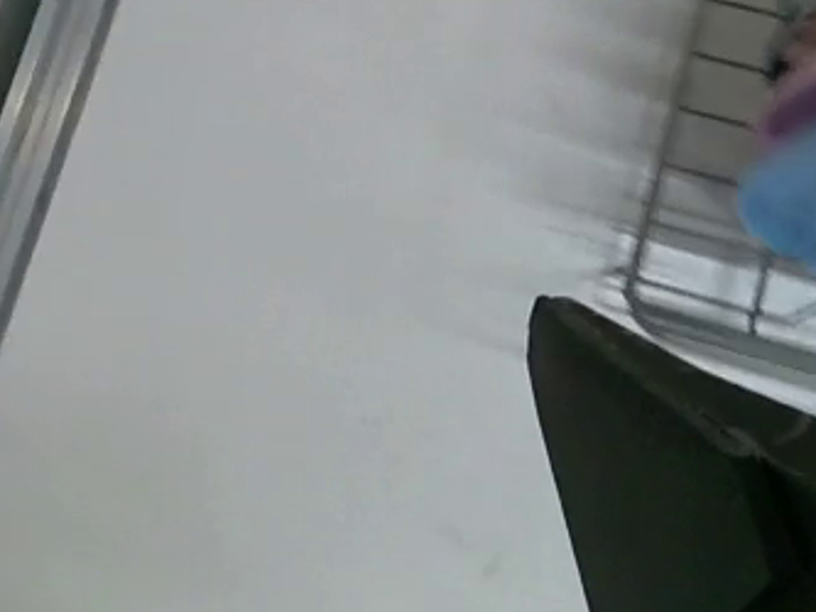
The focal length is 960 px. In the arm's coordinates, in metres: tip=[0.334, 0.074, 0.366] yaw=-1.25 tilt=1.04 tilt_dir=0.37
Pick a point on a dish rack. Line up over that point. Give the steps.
Dish rack: at (704, 290)
Spot straight below the gripper: (328, 342)
Offset right in the picture ≈ 0.194 m
Offset up in the picture ≈ 0.024 m
Picture right, in the arm's axes = (cos(yaw), sin(yaw)) = (cos(-1.25), sin(-1.25)) = (0.315, -0.949)
Picture up, in the arm's axes = (-sin(yaw), cos(yaw)) = (0.949, 0.315)
Move = offset right * picture right + offset up * picture up = 0.194 * (0.315, -0.949) + 0.024 * (0.949, 0.315) = (0.084, -0.177) m
Target = tip + move = (0.334, 0.074) + (0.084, -0.177) = (0.418, -0.103) m
Length of the move = sqrt(0.084^2 + (-0.177)^2) = 0.196 m
Lined up before moving (within 0.02 m)? 0.196 >= 0.02, so no
